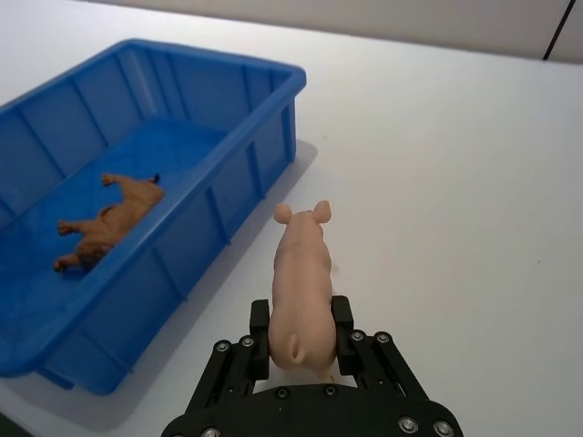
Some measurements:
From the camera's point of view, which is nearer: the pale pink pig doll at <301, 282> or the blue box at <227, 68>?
The pale pink pig doll.
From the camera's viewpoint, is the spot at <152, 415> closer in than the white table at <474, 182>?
Yes.
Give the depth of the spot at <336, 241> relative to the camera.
Approximately 24.6 cm.
